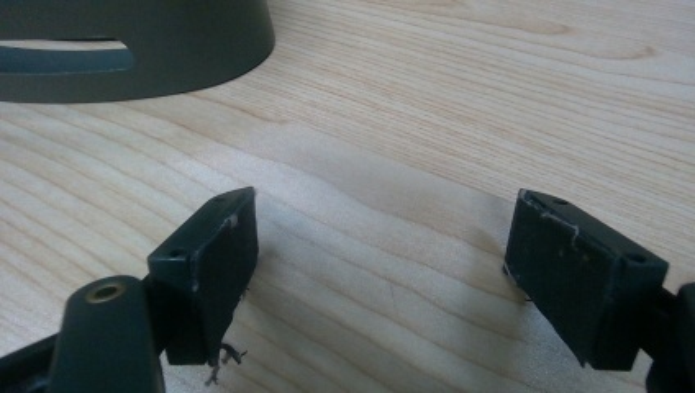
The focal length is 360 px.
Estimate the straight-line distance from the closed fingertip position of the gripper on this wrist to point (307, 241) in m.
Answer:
0.043

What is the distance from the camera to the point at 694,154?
0.527 feet

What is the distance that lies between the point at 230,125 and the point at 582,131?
17.2cm

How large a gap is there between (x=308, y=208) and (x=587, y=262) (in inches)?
4.09

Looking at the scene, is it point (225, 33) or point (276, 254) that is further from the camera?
point (225, 33)

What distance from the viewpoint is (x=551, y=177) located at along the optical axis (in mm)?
157

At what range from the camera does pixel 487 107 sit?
179 mm

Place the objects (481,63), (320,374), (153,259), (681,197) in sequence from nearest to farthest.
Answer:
(153,259), (320,374), (681,197), (481,63)

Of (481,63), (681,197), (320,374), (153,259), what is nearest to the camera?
(153,259)

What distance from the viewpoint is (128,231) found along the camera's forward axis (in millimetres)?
152

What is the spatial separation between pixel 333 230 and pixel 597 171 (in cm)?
12.1

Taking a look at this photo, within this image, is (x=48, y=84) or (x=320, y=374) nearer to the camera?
(x=320, y=374)

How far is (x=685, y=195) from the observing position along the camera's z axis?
0.495ft

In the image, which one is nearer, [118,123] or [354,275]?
[354,275]

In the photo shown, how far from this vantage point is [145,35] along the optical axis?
6.45 inches

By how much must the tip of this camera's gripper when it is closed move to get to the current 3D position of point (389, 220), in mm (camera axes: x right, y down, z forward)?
(9, 4, 36)

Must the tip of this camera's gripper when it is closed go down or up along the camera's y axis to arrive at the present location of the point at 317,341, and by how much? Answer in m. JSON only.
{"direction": "down", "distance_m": 0.045}

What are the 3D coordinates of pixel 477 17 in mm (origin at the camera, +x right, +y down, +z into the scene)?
(79, -109, 215)

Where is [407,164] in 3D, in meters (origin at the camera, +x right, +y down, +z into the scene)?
(0.028, -0.014, 0.163)

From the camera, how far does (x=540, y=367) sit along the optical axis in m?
0.120

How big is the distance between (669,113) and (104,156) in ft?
0.909

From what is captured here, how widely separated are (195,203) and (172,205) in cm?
1.0

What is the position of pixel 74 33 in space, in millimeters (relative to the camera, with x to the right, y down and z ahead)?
(-124, -74, 162)

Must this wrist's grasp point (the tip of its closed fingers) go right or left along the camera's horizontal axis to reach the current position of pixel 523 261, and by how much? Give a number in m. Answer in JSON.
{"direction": "right", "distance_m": 0.038}

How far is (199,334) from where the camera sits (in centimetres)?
7.2

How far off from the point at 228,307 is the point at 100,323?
2.9 cm

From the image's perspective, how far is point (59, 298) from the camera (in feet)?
0.454
